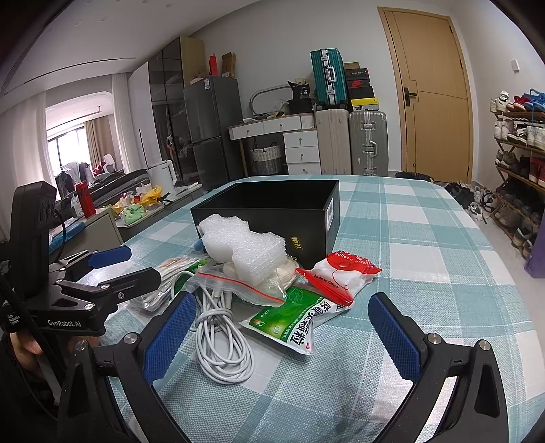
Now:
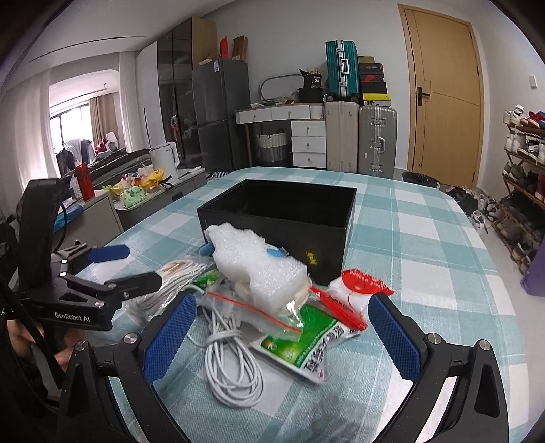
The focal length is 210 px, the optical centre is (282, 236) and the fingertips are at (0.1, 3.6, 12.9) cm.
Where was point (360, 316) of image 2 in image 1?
[346, 291]
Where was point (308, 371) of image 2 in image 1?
[294, 344]
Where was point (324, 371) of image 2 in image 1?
[311, 344]
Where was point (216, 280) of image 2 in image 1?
[206, 264]
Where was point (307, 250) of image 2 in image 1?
[292, 235]
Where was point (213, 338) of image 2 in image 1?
[202, 316]
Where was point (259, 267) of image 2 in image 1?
[242, 243]
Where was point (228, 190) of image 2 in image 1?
[219, 193]
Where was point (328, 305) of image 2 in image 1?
[314, 283]
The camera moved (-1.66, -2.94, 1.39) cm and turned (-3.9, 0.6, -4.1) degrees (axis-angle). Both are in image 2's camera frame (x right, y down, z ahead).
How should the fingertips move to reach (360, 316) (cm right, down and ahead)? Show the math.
Same point in image 1: (346, 291)
Lens distortion: too large to triangulate
Estimated depth ≈ 16.0 cm
Right of the camera ≈ 6.6 cm
Down from the camera ≈ 6.9 cm
Offset = (right, down, depth) − fingertips = (6.6, 6.9, 16.0) − (0.1, 3.6, 12.9) = (6.5, 3.3, 3.1) cm
Between the fingers? no
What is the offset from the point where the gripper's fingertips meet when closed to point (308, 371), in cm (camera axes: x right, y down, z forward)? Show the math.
Same point in image 1: (294, 344)
Lens distortion: too large to triangulate
Estimated depth ≈ 12.9 cm
Right of the camera ≈ 1.9 cm
Down from the camera ≈ 9.9 cm
Offset = (right, down, depth) − fingertips = (1.9, 9.9, 12.9) − (0.1, 3.6, 12.9) = (1.8, 6.3, 0.0) cm
Between the fingers? no
